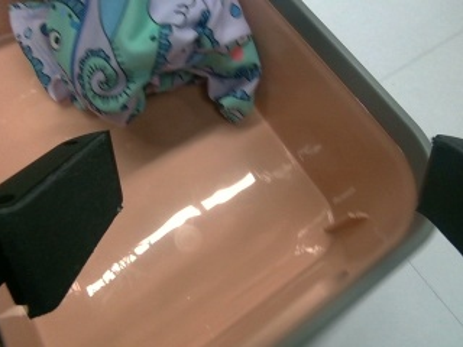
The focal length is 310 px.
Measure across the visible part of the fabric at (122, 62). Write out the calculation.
Actual size ≈ 14.3 cm
Opposite edges: (29, 62), (258, 62)
Apparent size = 258 - 29 = 229 px
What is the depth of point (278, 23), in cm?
16.1
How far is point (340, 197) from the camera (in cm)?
18.7
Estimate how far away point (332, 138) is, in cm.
16.9
